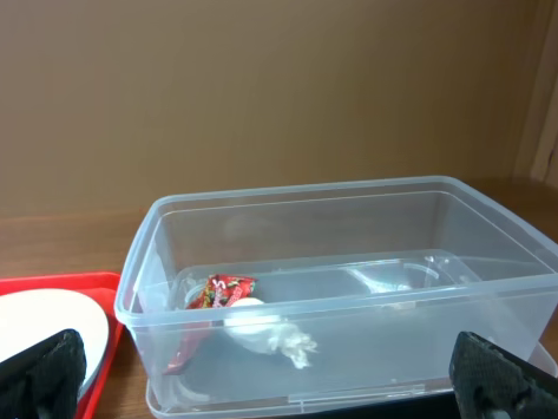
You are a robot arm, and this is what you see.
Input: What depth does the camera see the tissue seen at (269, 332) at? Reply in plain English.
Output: The camera sees the tissue seen at (269, 332) at a depth of 24.2 cm.
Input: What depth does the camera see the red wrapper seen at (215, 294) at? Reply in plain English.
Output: The camera sees the red wrapper seen at (215, 294) at a depth of 38.2 cm.
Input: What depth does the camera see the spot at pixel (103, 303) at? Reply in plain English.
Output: The camera sees the spot at pixel (103, 303) at a depth of 38.9 cm.
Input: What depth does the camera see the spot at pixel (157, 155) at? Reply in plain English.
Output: The camera sees the spot at pixel (157, 155) at a depth of 57.6 cm.
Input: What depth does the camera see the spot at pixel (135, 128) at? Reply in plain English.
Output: The camera sees the spot at pixel (135, 128) at a depth of 55.5 cm.
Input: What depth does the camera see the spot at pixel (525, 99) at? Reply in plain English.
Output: The camera sees the spot at pixel (525, 99) at a depth of 62.4 cm.
